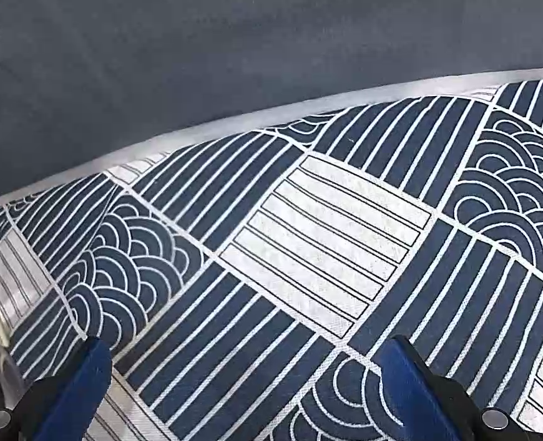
How far back from the lens is the spot at pixel (28, 365)? A rough figure will do.
Answer: about 17 cm
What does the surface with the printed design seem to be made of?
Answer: It seems to be made of woven fabric.
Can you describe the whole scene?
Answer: A dark blue and white cloth with a patchwork of stripes and arcs fills most of the view. Behind it is a plain dark grey area, with a pale edge between the two. Blue and black gripper fingers show at the bottom left and bottom right.
Find the depth of the blue-and-white patterned tablecloth at (367, 261). A rough figure will do.
Answer: about 16 cm
what is distance between the spot at pixel (428, 268) and the blue-and-white patterned tablecloth at (367, 261)
A rough figure will do.
Answer: about 3 cm
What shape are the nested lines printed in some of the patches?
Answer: They are curved arcs, like overlapping half circles.
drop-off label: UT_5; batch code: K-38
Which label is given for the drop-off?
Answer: The drop-off label is UT_5.
